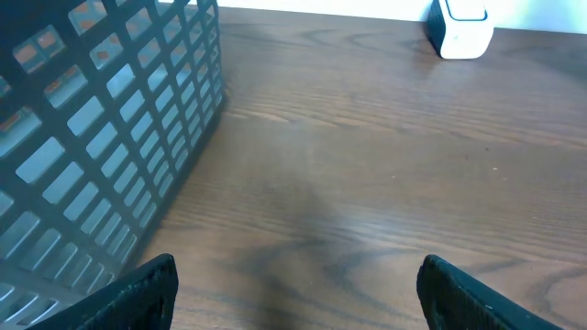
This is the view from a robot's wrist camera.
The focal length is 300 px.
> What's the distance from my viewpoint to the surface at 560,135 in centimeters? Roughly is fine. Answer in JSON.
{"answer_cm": 44}
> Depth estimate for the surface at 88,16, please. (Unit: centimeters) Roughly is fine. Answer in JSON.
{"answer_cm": 17}
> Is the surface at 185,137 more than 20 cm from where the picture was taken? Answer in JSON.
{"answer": true}
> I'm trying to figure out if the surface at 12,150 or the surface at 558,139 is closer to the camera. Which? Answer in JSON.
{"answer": "surface at 12,150"}
